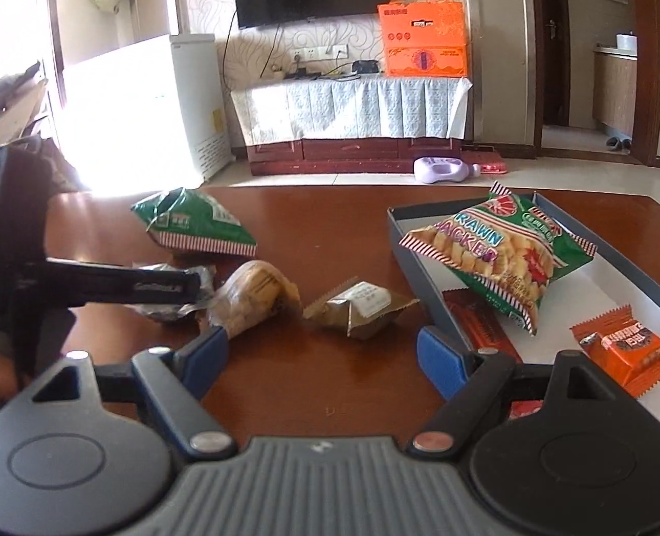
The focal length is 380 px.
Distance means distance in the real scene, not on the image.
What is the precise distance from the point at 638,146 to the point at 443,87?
1678 millimetres

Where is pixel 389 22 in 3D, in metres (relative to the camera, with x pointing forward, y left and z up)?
(1.509, -0.284, 1.149)

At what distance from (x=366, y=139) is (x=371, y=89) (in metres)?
0.27

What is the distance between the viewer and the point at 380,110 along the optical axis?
1754mm

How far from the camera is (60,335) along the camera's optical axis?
0.19 m

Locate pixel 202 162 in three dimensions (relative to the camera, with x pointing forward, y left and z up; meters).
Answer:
(2.018, 0.720, 0.589)

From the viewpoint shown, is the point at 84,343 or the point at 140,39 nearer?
the point at 84,343

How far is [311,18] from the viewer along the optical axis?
6.103 feet

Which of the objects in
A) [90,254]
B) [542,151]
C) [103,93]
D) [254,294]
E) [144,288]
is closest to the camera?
[144,288]

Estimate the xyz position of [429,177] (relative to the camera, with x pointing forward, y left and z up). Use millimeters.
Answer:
(1729, -472, 426)

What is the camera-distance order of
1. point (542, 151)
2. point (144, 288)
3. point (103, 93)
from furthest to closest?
point (542, 151) → point (103, 93) → point (144, 288)

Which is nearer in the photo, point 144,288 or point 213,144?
point 144,288

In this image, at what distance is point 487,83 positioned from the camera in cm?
188.0

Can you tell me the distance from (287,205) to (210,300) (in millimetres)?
245

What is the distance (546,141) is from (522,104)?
62.9 cm

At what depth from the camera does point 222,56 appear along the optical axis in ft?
7.05

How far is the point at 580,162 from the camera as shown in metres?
1.94

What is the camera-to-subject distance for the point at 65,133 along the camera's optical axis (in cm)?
188.9

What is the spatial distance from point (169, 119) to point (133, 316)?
1.80 m

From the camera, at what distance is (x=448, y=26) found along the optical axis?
4.694ft

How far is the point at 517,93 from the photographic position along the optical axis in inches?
73.36

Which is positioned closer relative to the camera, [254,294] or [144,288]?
[144,288]

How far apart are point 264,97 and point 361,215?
5.470ft
